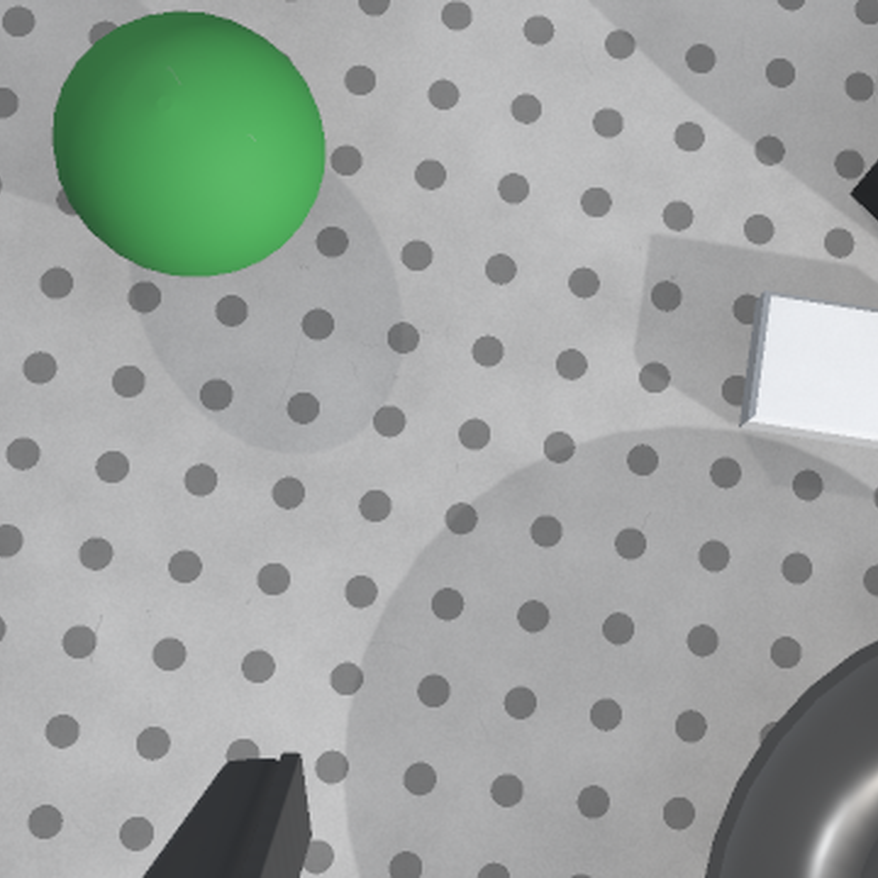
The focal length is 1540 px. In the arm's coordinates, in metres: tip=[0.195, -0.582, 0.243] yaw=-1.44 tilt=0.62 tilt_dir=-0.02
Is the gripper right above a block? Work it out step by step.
Block: pixel (852, 374)
Spot straight below the gripper: (614, 691)
Error right in the image ≈ 0.053 m
Error up in the image ≈ 0.074 m
Image right, in the arm's axes = (cos(yaw), sin(yaw)) = (cos(-1.44), sin(-1.44)) = (0.130, -0.991)
Image up, in the arm's axes = (-sin(yaw), cos(yaw)) = (0.991, 0.130)
Move = error right * image right + error up * image up = 0.053 * (0.130, -0.991) + 0.074 * (0.991, 0.130) = (0.080, -0.043) m
Goal = tip + move = (0.195, -0.582) + (0.080, -0.043) = (0.275, -0.625) m
Length of the move = sqrt(0.080^2 + (-0.043)^2) = 0.091 m
Lined up (within 0.02 m)? 0.091 >= 0.02, so no
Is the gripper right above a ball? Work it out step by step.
Ball: pixel (189, 145)
Spot straight below the gripper: (614, 691)
Error right in the image ≈ -0.091 m
Error up in the image ≈ 0.111 m
Image right, in the arm's axes = (cos(yaw), sin(yaw)) = (cos(-1.44), sin(-1.44)) = (0.130, -0.991)
Image up, in the arm's axes = (-sin(yaw), cos(yaw)) = (0.991, 0.130)
Move = error right * image right + error up * image up = -0.091 * (0.130, -0.991) + 0.111 * (0.991, 0.130) = (0.098, 0.105) m
Goal = tip + move = (0.195, -0.582) + (0.098, 0.105) = (0.293, -0.477) m
Length of the move = sqrt(0.098^2 + 0.105^2) = 0.144 m
Lined up (within 0.02 m)? 0.144 >= 0.02, so no
